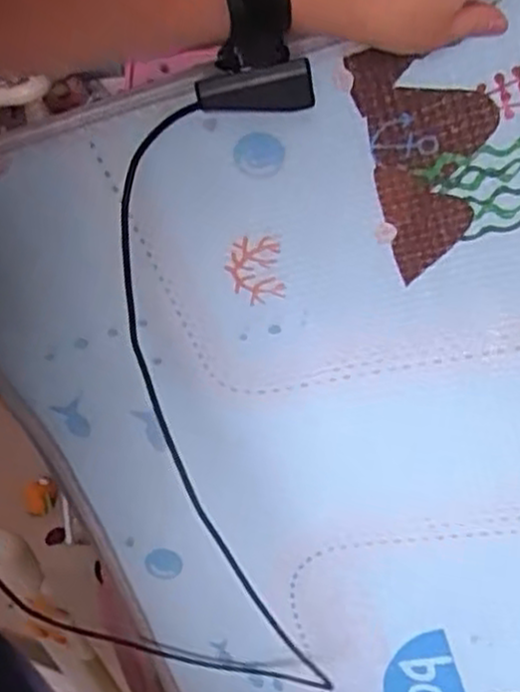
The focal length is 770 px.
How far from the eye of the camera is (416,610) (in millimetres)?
767

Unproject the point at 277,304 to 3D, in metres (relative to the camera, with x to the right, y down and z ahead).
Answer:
(0.015, -0.036, 0.655)

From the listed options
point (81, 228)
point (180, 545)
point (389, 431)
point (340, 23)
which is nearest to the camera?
point (340, 23)

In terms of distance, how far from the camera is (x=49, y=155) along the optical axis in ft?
1.811

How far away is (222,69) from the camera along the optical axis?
0.467m

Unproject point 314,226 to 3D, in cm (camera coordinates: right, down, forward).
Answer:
(4.3, -9.6, 60.6)

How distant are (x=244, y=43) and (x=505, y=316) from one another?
0.320 metres

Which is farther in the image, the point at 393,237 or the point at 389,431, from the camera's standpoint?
the point at 389,431

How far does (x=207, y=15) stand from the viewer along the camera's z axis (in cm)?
41.4

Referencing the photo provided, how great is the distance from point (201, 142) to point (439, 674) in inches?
22.89

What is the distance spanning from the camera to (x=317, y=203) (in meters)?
0.591

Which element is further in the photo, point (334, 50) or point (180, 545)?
point (180, 545)

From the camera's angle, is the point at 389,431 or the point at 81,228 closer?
the point at 81,228

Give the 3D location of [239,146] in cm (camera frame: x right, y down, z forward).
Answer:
(-1.5, -14.7, 55.7)

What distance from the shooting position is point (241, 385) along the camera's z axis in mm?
713

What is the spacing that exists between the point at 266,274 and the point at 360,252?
79 millimetres

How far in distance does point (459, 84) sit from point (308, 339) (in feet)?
0.813

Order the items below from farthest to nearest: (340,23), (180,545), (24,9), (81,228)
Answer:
(180,545) > (81,228) > (340,23) > (24,9)

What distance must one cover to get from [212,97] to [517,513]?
0.460 metres

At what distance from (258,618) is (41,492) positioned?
108.8 cm

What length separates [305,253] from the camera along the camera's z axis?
62.3 cm

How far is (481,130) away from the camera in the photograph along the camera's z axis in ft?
1.819

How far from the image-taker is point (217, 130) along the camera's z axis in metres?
0.547
